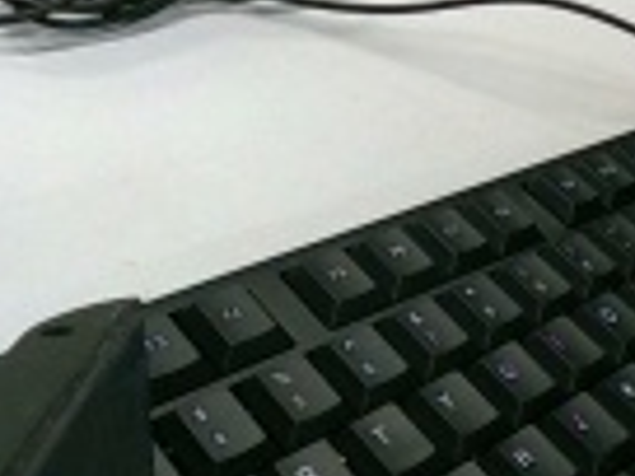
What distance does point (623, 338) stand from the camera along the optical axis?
235 mm

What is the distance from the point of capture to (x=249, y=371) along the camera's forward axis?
8.07 inches

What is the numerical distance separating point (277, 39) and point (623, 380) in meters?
0.179

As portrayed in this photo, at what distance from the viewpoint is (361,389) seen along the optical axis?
0.204 m

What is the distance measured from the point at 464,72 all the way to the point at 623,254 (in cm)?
12.4

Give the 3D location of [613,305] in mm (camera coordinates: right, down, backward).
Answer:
(73, 17, -243)

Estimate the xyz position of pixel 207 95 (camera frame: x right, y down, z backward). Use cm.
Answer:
(-3.3, -4.3, -31.5)

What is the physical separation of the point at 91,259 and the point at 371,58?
14.6cm

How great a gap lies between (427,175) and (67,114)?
0.106 m

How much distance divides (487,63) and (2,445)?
321 millimetres

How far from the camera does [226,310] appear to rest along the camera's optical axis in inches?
8.30

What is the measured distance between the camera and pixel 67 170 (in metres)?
0.272

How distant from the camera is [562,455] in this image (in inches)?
7.99

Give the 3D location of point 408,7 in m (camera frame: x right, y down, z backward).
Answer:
(0.033, -0.083, -0.368)

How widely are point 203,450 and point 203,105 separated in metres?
0.149

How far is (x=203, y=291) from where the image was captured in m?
0.218

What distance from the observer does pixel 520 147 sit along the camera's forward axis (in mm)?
333

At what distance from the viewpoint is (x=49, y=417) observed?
0.079 metres
